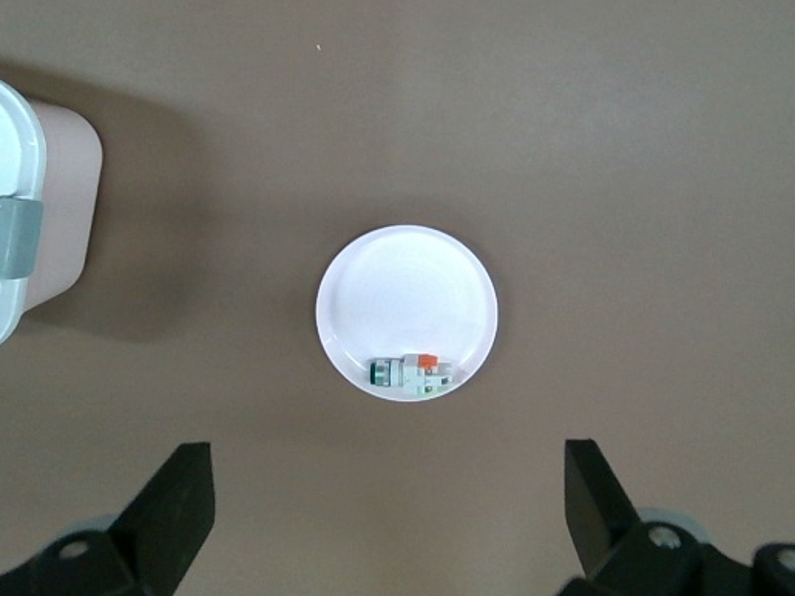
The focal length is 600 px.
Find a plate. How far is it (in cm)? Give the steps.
Location: (394, 284)
Edges: (315, 314), (497, 314)
Apparent span = 497 − 315 = 182 px
True span ≈ 18.6 cm
Depth = focal length × true span / apparent span = 600 × 18.6 / 182 = 61.3 cm
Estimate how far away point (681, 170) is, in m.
0.597
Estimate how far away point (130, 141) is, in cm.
61.3
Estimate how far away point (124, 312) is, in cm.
63.9
